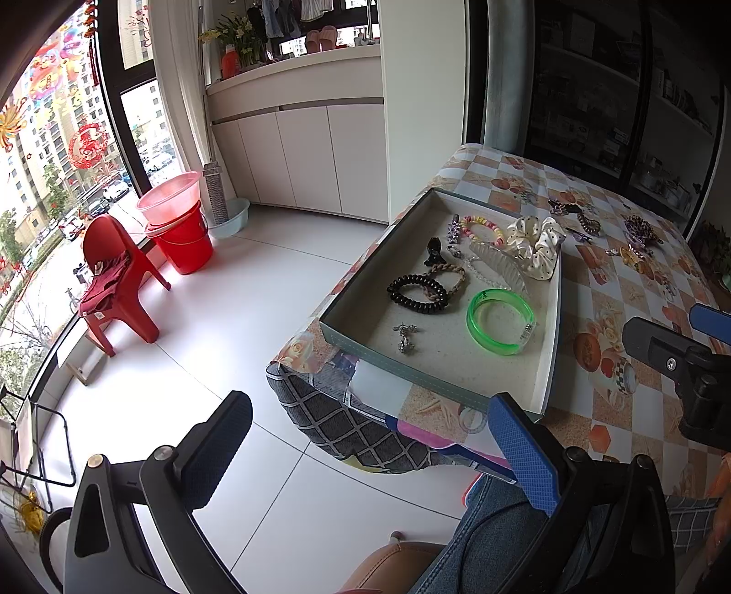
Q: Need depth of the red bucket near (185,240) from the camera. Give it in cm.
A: 116.4
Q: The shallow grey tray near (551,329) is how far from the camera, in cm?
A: 25.1
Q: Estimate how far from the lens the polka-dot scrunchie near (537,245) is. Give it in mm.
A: 318
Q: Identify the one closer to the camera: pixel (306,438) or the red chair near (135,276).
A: pixel (306,438)
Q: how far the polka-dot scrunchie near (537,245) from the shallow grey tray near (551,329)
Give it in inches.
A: 5.1
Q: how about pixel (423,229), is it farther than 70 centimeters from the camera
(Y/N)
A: N
